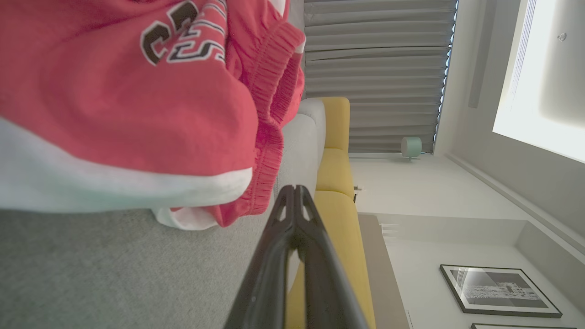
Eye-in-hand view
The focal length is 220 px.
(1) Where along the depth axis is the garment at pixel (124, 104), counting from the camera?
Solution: 8.0 cm.
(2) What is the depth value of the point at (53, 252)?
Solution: 8.7 cm.
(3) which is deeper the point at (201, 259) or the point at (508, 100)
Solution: The point at (508, 100).
